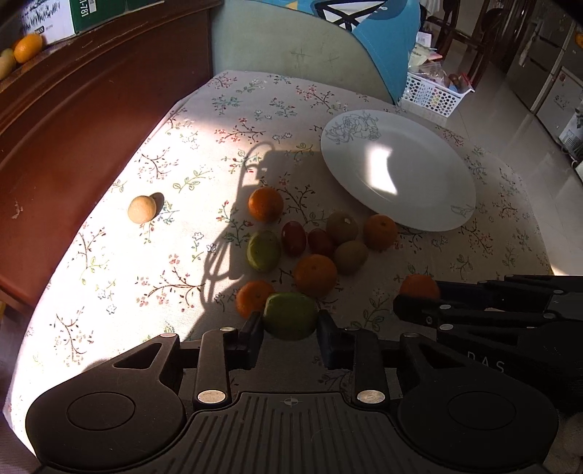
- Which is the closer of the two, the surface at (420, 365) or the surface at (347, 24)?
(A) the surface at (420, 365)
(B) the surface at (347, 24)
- (A) the surface at (420, 365)
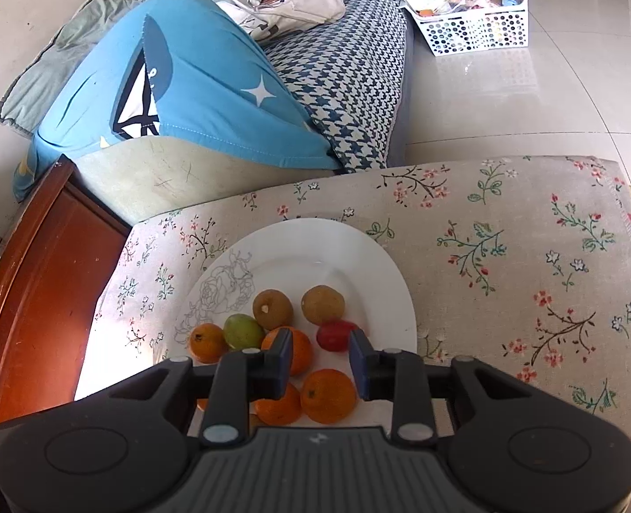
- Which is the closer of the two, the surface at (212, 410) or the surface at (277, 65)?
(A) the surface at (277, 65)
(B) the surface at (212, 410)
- (B) the surface at (212, 410)
